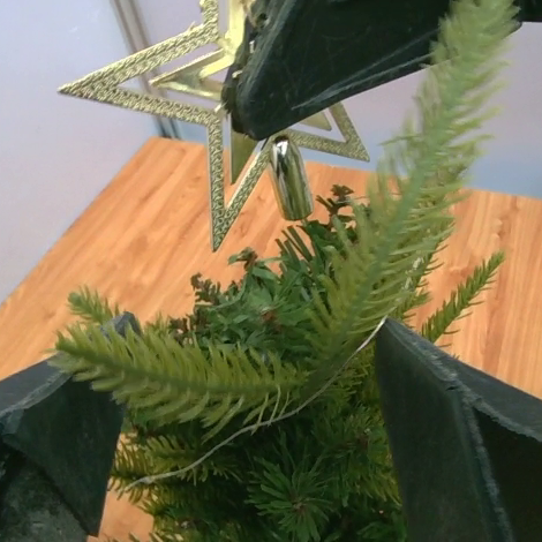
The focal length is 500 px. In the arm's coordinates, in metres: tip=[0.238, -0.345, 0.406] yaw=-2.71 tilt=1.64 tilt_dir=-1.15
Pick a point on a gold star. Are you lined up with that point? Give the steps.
Gold star: at (98, 87)
Spot straight below the gripper: below the picture
Error right in the picture ≈ -0.022 m
Error up in the picture ≈ 0.015 m
Picture right, in the arm's axes = (cos(yaw), sin(yaw)) = (cos(-2.71), sin(-2.71)) = (-0.908, -0.418)
Picture up, in the arm's axes = (-sin(yaw), cos(yaw)) = (0.418, -0.908)
Move = error right · picture right + error up · picture up = -0.022 · (-0.908, -0.418) + 0.015 · (0.418, -0.908) = (0.026, -0.004) m
Goal = tip + move = (0.238, -0.345) + (0.026, -0.004) = (0.264, -0.349) m
Distance to move = √(0.026² + (-0.004)²) = 0.026 m
Lined up (within 0.02 m)? 0.026 ≥ 0.02, so no
